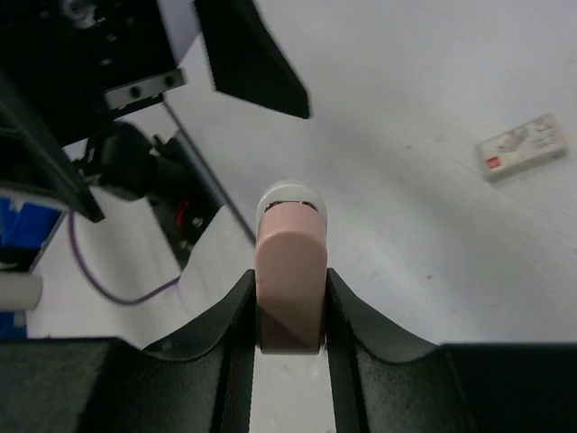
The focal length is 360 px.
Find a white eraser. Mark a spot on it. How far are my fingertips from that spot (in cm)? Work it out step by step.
Where the fingertips would meet: pixel (292, 264), depth ≈ 14.9 cm
White eraser: pixel (523, 147), depth ≈ 26.0 cm
Ahead = object depth − fingertip depth = 26.0 − 14.9 = 11.1 cm
Right of the fingertips ≈ 17.0 cm
Down from the fingertips ≈ -7.3 cm
Distance = √(ahead² + right² + down²) = √(11.1² + 17.0² + (-7.3)²) = 21.6 cm
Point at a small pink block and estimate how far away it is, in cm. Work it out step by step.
Pixel: (288, 257)
Edges: (291, 202), (291, 352)
Size in pixels = 352 − 202 = 150 px
Real size ≈ 5.0 cm
Distance = focal length × real size ÷ size in pixels = 360 × 5.0 ÷ 150 = 12.0 cm
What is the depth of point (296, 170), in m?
0.41
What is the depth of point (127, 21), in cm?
16.7
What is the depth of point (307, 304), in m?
0.10
